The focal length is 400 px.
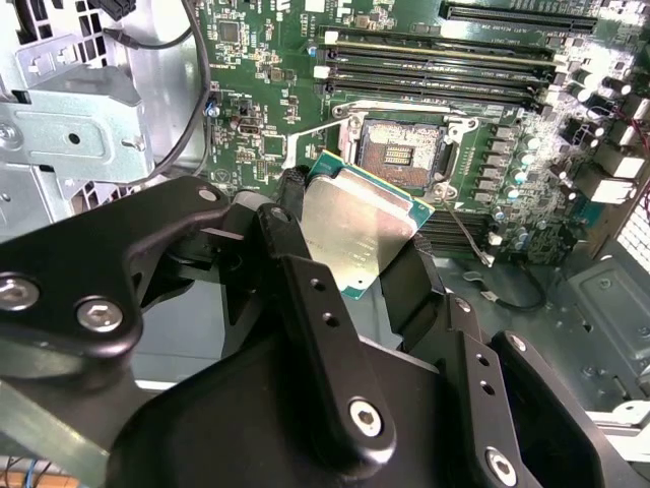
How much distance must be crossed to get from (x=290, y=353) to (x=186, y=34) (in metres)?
0.25

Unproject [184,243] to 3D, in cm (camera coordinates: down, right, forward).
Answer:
(0.1, -3.6, 10.4)

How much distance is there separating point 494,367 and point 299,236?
5.9 centimetres

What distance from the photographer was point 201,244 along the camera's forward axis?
10.7 centimetres

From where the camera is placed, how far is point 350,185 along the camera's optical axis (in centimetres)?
14.1

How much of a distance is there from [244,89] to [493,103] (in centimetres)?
17.1

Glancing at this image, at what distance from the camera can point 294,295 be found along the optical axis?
3.32 inches

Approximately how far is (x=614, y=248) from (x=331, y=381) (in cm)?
31.0

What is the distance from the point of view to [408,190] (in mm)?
314

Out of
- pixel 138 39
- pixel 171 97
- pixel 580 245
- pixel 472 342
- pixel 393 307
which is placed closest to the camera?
pixel 472 342

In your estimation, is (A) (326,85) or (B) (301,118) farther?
(B) (301,118)

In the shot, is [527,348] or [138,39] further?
[138,39]

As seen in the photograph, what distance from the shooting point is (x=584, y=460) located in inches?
3.16

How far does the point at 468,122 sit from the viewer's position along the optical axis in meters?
0.28

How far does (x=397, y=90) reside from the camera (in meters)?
0.27

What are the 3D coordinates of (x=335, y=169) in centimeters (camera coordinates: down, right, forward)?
(-2.5, 0.4, 14.2)

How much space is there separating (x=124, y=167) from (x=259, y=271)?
155mm

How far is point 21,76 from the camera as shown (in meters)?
0.20

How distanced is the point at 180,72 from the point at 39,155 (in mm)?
108

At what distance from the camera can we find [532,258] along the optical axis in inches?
13.77

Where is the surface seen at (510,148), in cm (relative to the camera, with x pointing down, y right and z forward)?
(-6.7, 13.7, 29.3)

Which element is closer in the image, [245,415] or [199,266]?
[245,415]

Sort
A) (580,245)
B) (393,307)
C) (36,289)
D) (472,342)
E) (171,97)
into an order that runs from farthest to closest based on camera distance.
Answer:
(580,245)
(171,97)
(393,307)
(472,342)
(36,289)
